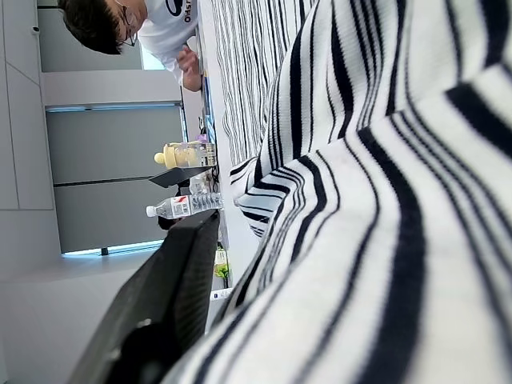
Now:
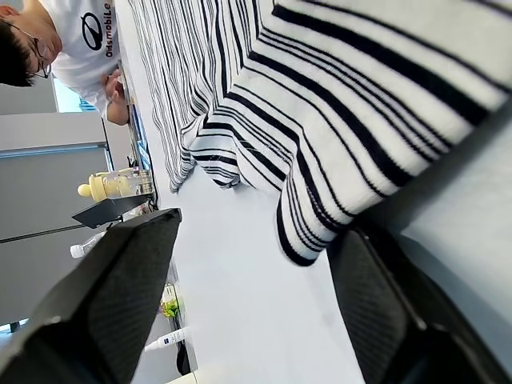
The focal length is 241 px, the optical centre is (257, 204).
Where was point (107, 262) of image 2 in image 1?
on the gripper
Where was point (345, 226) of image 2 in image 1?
moved
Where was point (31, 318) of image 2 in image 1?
on the gripper
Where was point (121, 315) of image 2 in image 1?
on the gripper
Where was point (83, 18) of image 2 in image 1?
out of view
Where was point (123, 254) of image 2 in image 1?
on the gripper
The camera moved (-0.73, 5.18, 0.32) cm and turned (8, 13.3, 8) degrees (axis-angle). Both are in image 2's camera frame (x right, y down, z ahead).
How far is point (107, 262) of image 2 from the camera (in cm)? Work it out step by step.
In image 1: it moves with the camera, so can't triangulate
Depth ~ 5.9 cm
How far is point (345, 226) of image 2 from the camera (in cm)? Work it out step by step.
In image 1: it moved, so can't triangulate
Depth ~ 7.1 cm
